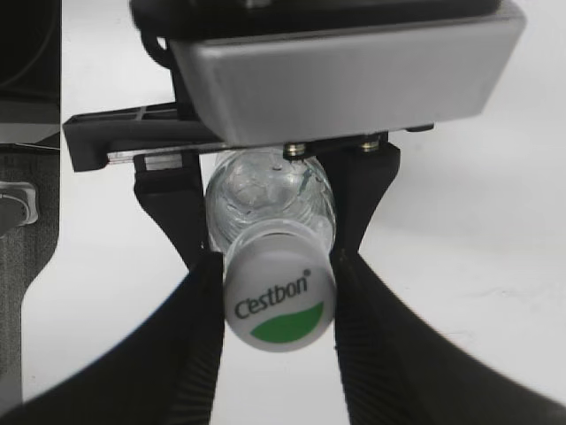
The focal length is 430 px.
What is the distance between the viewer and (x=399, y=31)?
8.4cm

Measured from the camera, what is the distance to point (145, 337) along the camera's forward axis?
0.08 m

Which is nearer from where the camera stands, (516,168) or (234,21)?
(234,21)

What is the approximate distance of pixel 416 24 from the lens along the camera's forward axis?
0.283 ft

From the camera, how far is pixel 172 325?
0.272ft

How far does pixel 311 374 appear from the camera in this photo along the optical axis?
33.6 centimetres

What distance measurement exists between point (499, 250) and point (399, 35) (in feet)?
0.90

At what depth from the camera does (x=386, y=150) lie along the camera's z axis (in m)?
0.17

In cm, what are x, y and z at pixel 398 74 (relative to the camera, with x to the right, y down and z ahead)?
(2.3, -2.5, 8.8)

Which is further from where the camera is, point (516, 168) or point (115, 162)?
point (516, 168)

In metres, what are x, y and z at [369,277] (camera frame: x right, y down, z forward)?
(0.019, 0.019, 0.100)

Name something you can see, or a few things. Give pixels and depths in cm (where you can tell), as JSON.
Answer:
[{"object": "clear bottle", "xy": [271, 198]}, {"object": "cap", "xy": [280, 297], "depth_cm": 11.6}]

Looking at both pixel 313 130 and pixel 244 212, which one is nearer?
pixel 313 130

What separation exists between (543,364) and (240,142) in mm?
357

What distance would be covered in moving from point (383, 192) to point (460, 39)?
0.304 ft

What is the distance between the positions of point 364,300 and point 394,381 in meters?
0.03

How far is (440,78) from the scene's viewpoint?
91 millimetres

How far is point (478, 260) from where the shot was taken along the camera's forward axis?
0.32m
